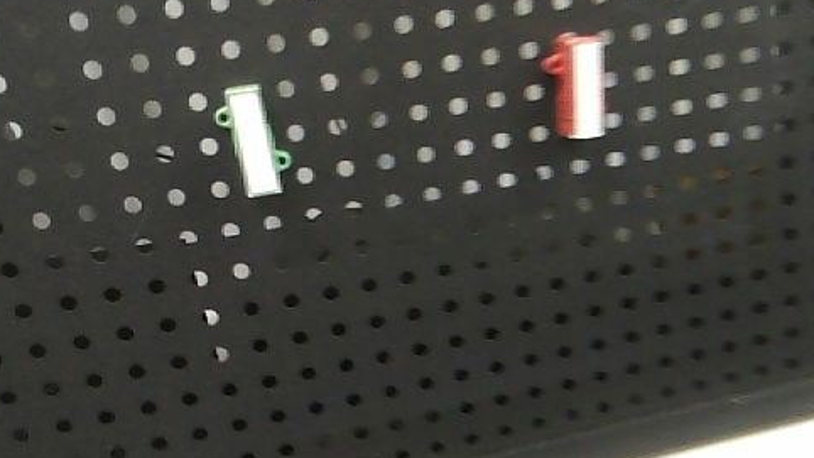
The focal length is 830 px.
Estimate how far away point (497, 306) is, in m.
0.358
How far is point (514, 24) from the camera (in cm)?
32.7
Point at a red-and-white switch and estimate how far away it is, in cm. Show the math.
Pixel: (576, 61)
Edges: (573, 32), (573, 137)
Apparent span = 137 - 32 = 105 px
Physical span ≈ 3.9 cm
Depth = focal length · physical span / apparent span = 830 · 3.9 / 105 = 30.8 cm
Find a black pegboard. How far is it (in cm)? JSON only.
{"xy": [475, 306], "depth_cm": 35.6}
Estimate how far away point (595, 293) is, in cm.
36.8
